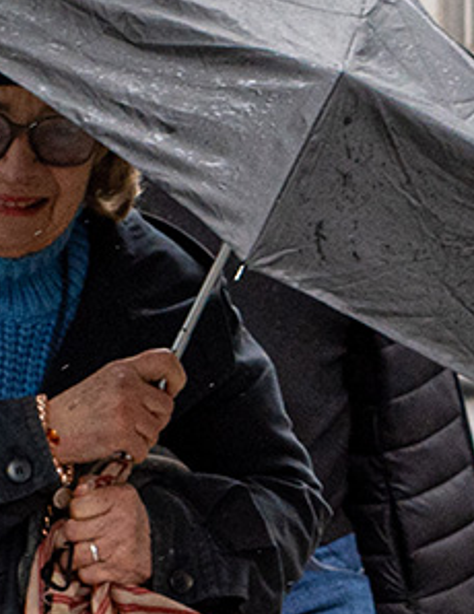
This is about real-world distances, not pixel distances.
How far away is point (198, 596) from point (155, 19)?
67 cm

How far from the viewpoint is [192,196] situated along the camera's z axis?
2129 mm

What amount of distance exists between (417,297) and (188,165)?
0.28 meters

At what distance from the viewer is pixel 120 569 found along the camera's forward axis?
2.40 metres

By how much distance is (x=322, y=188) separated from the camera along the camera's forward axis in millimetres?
2159

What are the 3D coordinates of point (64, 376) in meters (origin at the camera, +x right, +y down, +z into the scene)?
(-0.19, 0.08, 2.54)

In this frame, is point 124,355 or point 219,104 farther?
point 124,355

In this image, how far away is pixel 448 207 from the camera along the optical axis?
2244 millimetres

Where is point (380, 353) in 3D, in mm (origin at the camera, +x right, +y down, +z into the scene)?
(221, 72, 3483)

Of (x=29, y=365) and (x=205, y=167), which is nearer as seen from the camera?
(x=205, y=167)

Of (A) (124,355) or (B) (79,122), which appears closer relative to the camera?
(B) (79,122)

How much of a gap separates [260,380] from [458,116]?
0.53m

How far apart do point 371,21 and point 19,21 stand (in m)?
0.36

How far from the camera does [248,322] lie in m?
3.43

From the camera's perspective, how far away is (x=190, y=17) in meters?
2.20

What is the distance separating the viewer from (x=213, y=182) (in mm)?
2132

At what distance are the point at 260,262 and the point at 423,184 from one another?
0.21 m

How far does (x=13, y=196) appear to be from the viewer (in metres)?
2.49

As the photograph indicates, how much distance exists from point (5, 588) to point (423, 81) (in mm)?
695

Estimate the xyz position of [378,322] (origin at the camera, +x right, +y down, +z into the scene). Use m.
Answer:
(0.14, 0.02, 2.23)

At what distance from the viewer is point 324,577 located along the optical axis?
342 centimetres
